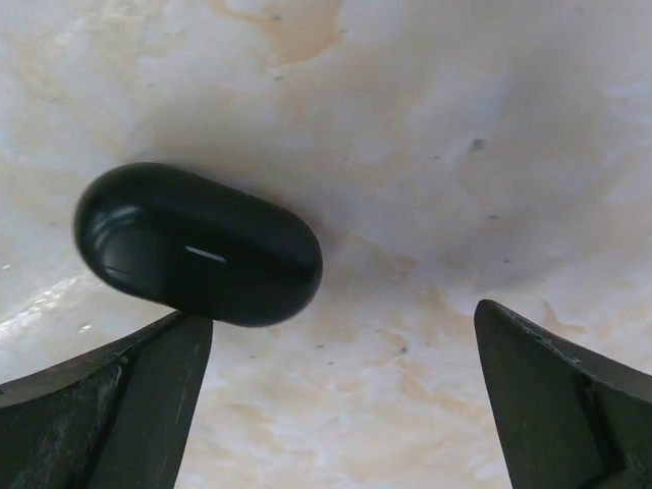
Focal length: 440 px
**Question:** Please determine whether the point at <49, 456> is closer to the camera than the point at <626, 197>. True or false?
**Answer:** True

**Question:** Of the point at <493, 173> and the point at <563, 391>, which sits deeper in the scene?
**Answer:** The point at <493, 173>

**Question:** What's the distance to the point at <19, 121> from the camera position?
**Answer:** Approximately 4.7 inches

